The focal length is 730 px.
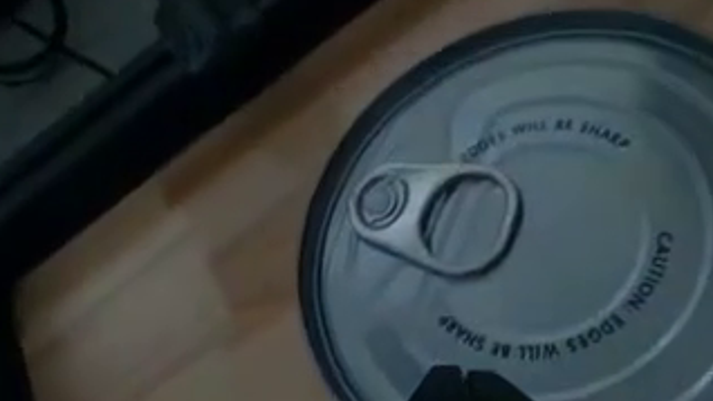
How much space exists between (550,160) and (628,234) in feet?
0.059

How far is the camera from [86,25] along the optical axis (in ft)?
5.584

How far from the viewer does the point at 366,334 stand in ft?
0.388

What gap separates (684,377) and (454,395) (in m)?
0.034

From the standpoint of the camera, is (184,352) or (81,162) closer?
(184,352)

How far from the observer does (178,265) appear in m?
0.187

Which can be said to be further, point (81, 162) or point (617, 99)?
point (81, 162)

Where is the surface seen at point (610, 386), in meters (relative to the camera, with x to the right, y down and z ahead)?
(0.037, 0.027, 0.100)

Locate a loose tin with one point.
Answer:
(568, 231)

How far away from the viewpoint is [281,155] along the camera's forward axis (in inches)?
7.45

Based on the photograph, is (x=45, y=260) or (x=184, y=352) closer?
(x=184, y=352)

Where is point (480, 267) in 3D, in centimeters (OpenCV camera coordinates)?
(2.0, 1.1, 11.3)

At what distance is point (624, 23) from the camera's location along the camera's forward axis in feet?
0.393

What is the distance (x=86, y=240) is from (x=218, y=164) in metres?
0.044

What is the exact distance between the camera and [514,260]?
11.3 centimetres

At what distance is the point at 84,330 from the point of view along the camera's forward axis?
19.0 cm

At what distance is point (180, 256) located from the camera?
0.617 feet

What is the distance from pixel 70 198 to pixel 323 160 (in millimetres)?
72
